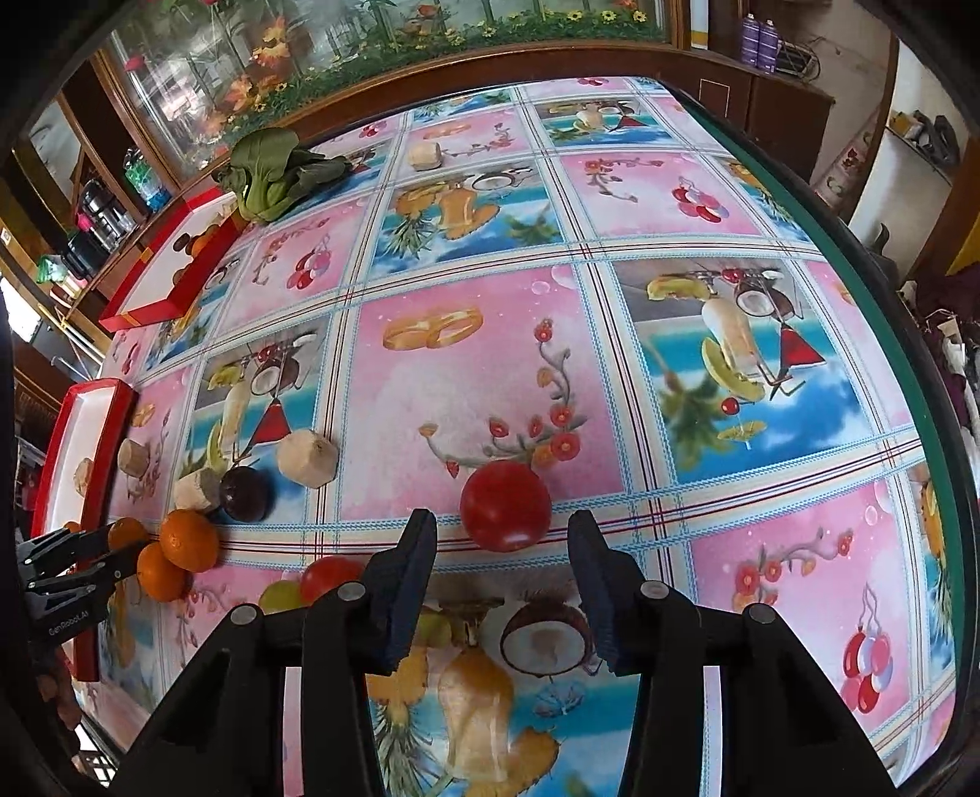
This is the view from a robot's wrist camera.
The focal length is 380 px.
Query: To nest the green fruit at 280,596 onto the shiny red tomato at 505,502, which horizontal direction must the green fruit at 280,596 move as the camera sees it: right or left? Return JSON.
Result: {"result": "right"}
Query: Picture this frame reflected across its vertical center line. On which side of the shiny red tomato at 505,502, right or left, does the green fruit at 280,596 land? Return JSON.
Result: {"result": "right"}
